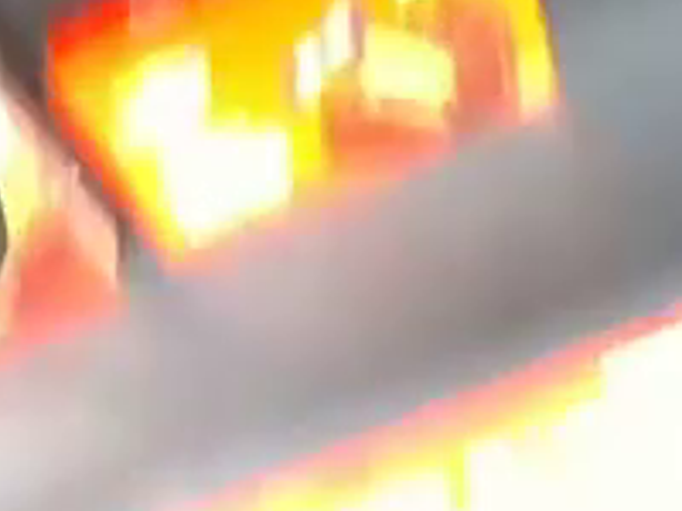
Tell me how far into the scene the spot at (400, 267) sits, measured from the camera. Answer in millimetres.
about 417 millimetres
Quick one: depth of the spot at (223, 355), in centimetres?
about 41.5 centimetres
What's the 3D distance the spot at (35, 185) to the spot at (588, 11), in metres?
about 0.236 metres
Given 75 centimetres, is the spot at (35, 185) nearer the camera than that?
yes
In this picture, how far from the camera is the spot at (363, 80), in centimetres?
about 42.2 centimetres
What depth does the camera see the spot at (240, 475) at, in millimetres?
about 380 millimetres
